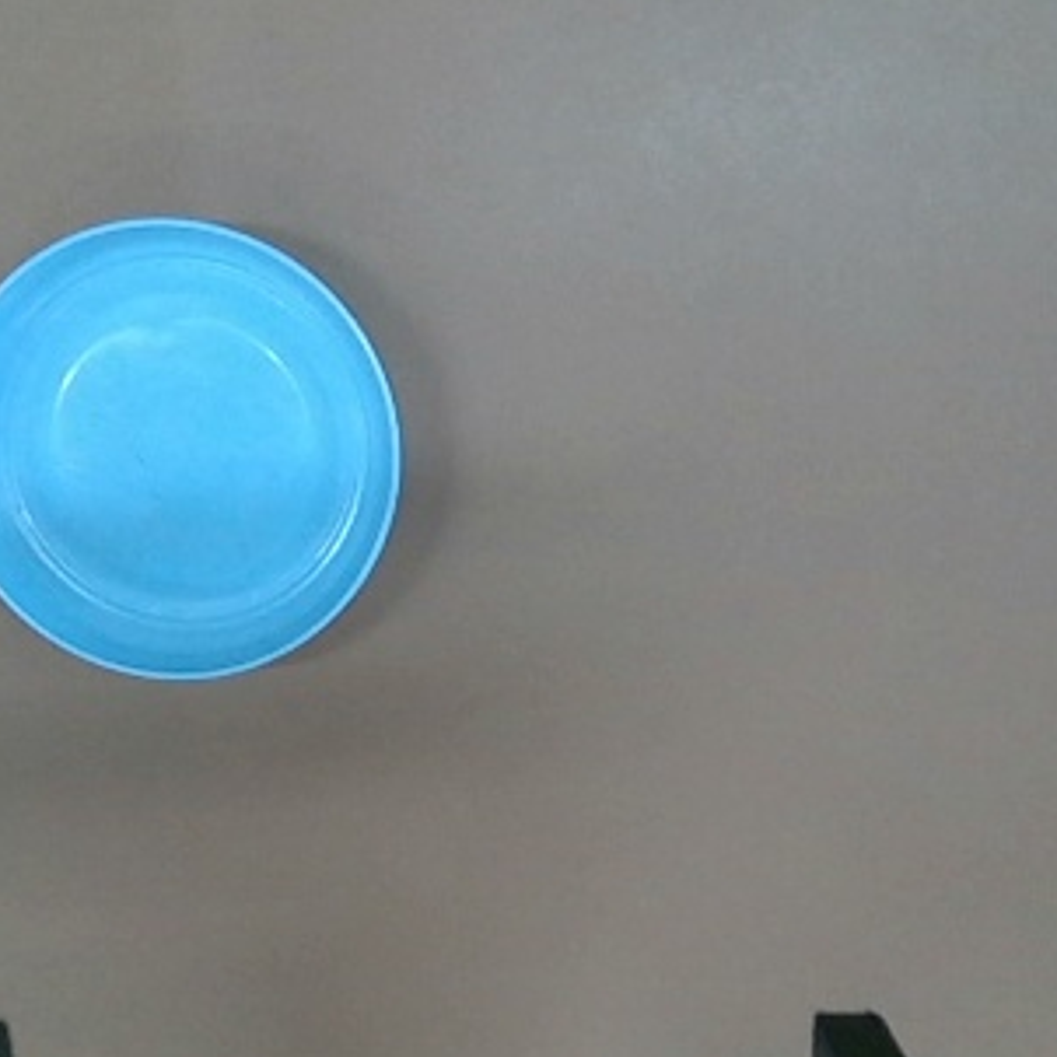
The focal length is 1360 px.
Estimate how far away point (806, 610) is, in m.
0.61
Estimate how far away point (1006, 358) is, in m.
0.58
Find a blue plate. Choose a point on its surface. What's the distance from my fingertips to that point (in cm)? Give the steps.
Where the fingertips would meet: at (415, 1041), depth ≈ 16.4 cm
Blue plate: at (166, 428), depth ≈ 59.6 cm
Ahead = object depth - fingertip depth = 59.6 - 16.4 = 43.2 cm
Right of the fingertips ≈ -13.8 cm
Down from the fingertips ≈ -11.2 cm
Distance = √(ahead² + right² + down²) = √(43.2² + (-13.8)² + (-11.2)²) = 46.7 cm
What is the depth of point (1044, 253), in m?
0.57
